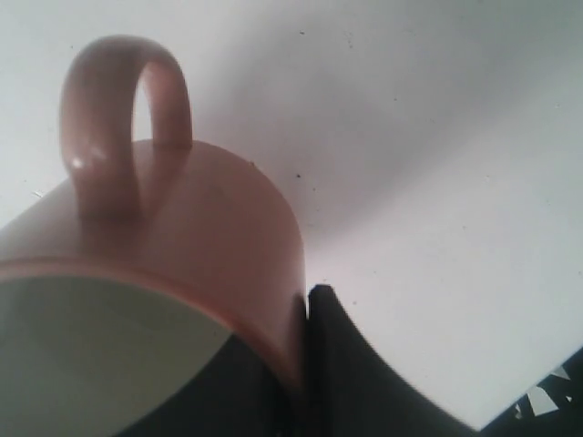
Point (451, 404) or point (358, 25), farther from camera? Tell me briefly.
The farther one is point (451, 404).
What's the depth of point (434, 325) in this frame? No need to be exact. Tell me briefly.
0.19 metres.
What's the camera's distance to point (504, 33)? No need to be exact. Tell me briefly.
Somewhere near 0.17 metres.
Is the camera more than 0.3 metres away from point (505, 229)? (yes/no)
no
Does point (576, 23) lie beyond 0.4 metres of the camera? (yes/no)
no
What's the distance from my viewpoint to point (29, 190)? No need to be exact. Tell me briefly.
It's roughly 0.18 metres from the lens.
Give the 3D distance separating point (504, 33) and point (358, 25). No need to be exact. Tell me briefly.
It comes to 0.05 metres.
